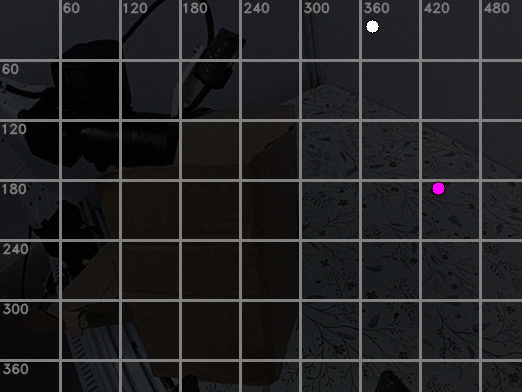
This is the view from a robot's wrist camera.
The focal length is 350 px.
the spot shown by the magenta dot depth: 60 cm
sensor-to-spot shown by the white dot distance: 73 cm
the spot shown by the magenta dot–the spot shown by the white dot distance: 42 cm
